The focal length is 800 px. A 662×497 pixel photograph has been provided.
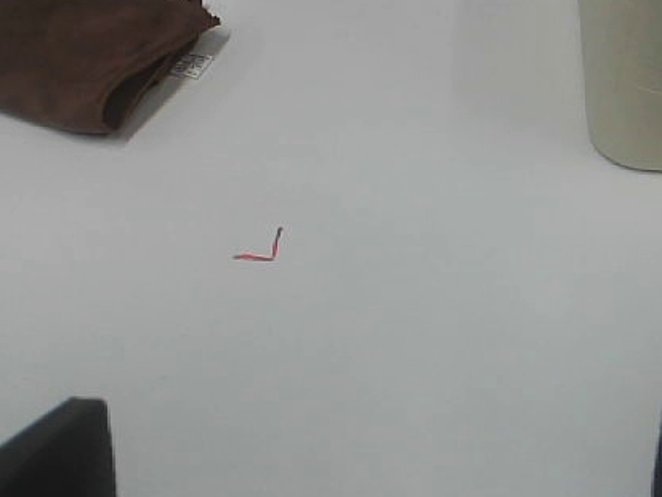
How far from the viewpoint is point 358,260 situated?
17.32 inches

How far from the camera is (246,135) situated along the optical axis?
1.648 ft

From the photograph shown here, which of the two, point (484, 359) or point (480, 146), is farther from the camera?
point (480, 146)

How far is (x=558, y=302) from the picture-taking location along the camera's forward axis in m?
0.418

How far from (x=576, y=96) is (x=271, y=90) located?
0.199 m

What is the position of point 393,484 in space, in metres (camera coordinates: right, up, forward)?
(0.028, -0.106, 0.361)

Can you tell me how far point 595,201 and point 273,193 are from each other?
0.188 meters

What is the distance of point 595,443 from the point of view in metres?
0.368

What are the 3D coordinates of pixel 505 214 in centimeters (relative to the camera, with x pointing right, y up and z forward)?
(10.1, 2.0, 45.7)

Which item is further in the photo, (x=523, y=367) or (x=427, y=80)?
(x=427, y=80)

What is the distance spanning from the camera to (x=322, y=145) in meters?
0.495

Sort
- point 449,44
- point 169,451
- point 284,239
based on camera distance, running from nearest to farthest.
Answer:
point 169,451 → point 284,239 → point 449,44

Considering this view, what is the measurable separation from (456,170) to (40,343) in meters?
0.248

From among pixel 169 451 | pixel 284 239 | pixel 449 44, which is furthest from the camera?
pixel 449 44

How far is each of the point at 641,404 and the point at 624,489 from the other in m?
0.045

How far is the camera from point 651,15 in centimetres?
38.4

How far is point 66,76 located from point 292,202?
0.178m

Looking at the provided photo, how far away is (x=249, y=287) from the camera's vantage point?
43.2cm

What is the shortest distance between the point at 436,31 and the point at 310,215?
0.613 feet

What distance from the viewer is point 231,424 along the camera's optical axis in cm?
38.4

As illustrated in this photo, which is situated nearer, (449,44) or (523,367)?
(523,367)

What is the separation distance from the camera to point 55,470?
10.2cm

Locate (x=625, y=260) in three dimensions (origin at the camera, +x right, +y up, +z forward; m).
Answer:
(0.162, -0.007, 0.433)
